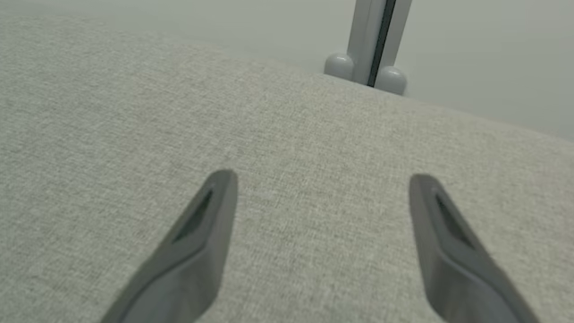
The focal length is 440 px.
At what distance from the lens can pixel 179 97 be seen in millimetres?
236

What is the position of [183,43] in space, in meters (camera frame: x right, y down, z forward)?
(-0.071, -0.081, 0.307)

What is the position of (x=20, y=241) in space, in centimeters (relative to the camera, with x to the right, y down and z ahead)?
(-8.9, 2.7, 15.3)

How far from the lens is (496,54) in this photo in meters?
0.487

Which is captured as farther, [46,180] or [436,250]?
[46,180]

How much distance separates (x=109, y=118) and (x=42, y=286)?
0.094 metres

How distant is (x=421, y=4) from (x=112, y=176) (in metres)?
0.424

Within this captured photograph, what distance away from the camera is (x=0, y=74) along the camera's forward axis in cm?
23.5

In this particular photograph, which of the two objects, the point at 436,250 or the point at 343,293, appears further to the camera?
the point at 343,293

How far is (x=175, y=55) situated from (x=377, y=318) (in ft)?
0.702

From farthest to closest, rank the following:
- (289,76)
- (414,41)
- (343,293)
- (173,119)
(414,41), (289,76), (173,119), (343,293)

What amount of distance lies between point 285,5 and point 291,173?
40.5 centimetres

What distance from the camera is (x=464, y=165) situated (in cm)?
21.6

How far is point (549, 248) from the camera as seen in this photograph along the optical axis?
17.4 centimetres

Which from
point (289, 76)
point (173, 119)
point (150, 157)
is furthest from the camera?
point (289, 76)

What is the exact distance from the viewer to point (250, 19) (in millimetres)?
575

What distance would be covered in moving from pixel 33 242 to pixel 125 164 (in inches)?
1.84

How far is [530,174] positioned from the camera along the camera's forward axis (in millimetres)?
217

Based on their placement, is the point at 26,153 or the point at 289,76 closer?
the point at 26,153

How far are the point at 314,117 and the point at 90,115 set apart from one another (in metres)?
0.109

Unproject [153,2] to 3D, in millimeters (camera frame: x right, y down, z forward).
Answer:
(-183, -219, 615)

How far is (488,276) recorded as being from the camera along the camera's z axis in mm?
74

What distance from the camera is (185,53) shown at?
29.2 cm
